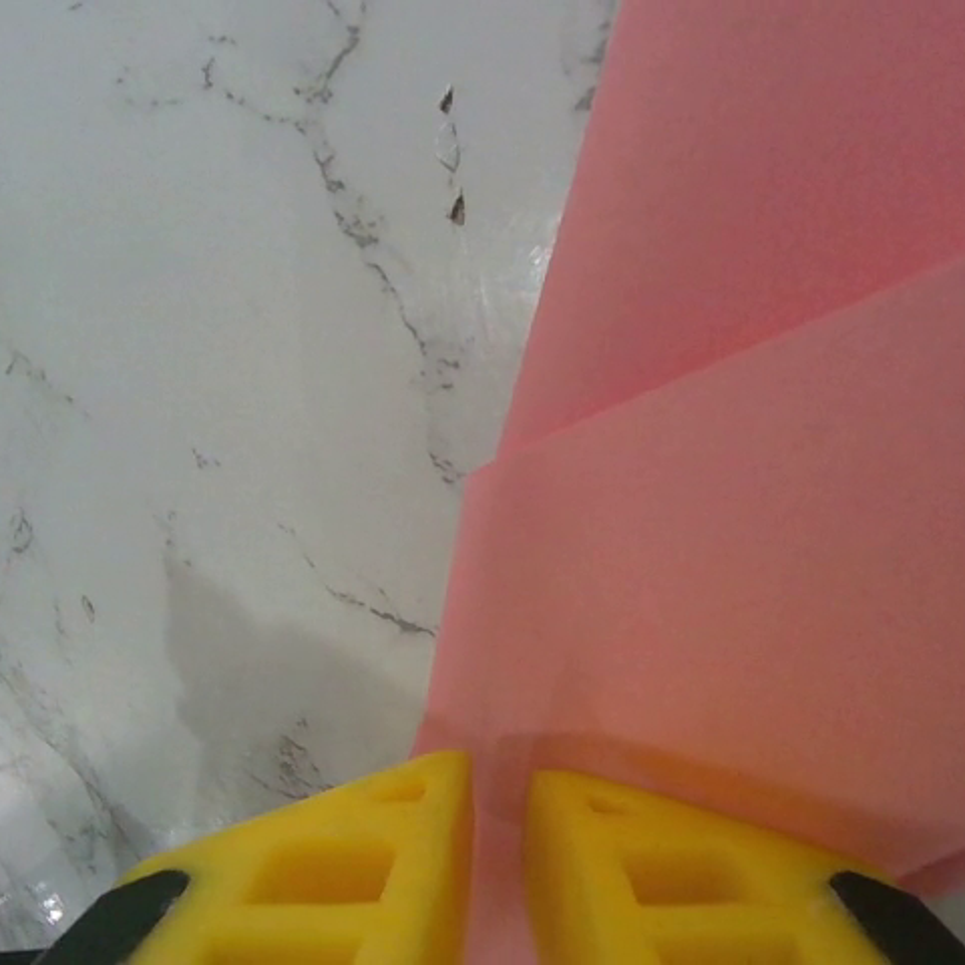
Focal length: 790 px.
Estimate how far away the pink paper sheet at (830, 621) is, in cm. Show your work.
True size ≈ 4.5 cm
Opposite edges: (738, 354), (916, 867)
Apparent size = √((916 - 738)² + (867 - 354)²) = 543 px
Distance from the camera = focal length · true size / apparent size = 790 · 4.5 / 543 = 6.5 cm
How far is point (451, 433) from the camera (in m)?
0.087
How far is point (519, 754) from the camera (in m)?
0.090
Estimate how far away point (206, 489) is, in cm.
11.8
